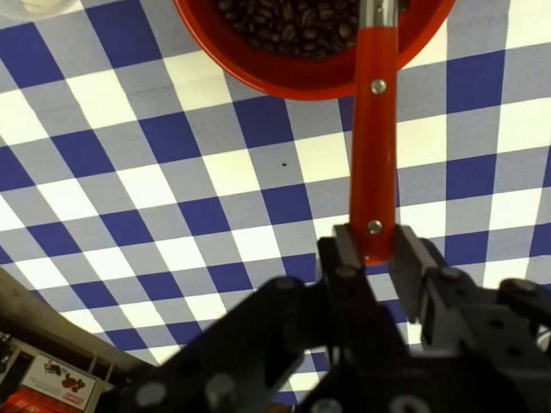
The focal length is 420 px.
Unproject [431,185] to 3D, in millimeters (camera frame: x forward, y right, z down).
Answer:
(364, 137, -18)

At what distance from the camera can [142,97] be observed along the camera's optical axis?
13.26 inches

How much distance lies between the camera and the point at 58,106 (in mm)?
349

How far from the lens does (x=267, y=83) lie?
264 mm

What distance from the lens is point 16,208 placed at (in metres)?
0.42

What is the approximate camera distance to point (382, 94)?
0.488 ft

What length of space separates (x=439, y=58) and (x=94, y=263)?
0.39 m

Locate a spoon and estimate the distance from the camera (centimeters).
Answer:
[375,144], 15.1 centimeters

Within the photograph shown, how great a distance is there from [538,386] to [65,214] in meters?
0.43

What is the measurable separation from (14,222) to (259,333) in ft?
1.38

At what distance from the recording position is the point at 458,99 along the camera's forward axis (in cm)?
31.5

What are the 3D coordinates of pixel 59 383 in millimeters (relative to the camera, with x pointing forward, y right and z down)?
(1737, -866, 714)

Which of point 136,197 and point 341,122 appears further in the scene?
point 136,197

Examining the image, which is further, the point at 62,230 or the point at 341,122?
the point at 62,230

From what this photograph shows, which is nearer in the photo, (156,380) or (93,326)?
(156,380)

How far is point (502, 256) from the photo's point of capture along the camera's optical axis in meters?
0.41

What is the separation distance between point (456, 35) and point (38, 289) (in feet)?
1.63

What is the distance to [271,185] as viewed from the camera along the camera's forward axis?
37.8cm
